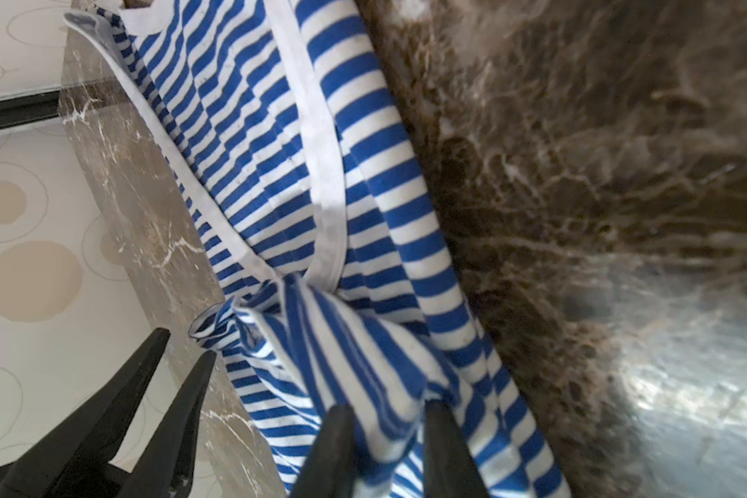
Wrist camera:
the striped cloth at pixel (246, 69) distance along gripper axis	99 millimeters
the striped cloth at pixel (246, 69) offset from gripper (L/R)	55 millimeters to the left
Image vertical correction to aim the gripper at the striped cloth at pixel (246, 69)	up
